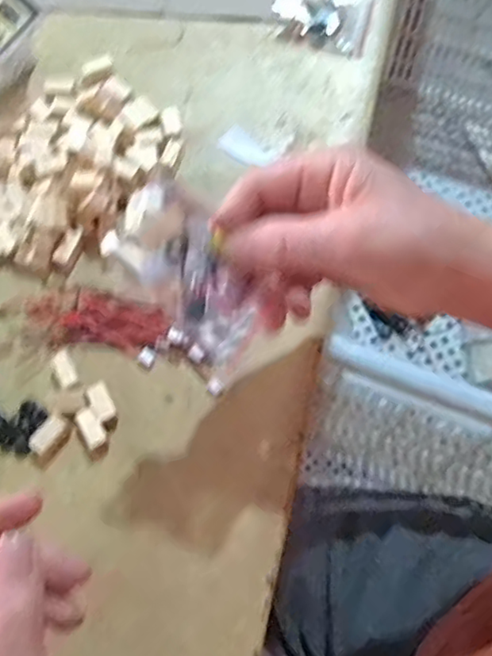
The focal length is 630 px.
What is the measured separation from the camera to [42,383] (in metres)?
0.362

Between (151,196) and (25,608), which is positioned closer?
(25,608)

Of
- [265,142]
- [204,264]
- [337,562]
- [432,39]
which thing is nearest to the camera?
[204,264]

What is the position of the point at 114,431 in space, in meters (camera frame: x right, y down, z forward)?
(-0.073, 0.057, 0.350)

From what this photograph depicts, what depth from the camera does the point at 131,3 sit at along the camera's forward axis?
1.604 feet

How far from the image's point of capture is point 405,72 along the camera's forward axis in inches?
37.59

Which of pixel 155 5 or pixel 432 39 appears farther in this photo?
pixel 432 39

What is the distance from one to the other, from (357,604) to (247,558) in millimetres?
216

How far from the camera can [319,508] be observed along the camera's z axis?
61.1 centimetres

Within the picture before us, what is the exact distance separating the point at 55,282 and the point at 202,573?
0.193 m

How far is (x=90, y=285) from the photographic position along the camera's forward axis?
38.5 centimetres

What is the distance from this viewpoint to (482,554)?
1.570 feet

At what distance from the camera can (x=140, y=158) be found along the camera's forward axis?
0.405 metres

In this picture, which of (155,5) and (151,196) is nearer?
(151,196)

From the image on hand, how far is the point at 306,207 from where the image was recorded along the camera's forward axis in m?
0.286

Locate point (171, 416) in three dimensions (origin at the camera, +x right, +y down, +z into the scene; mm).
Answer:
(-43, 49, 358)

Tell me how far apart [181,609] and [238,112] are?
1.043 feet

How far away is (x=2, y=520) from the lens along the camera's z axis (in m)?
0.246

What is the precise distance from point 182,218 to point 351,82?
24.2cm

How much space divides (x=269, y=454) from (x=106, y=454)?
0.089 m

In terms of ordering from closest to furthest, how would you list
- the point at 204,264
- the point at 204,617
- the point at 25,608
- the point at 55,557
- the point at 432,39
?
the point at 25,608, the point at 55,557, the point at 204,264, the point at 204,617, the point at 432,39

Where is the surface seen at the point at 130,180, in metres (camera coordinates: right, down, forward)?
(-0.074, -0.094, 0.396)

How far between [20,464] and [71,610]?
0.108 metres
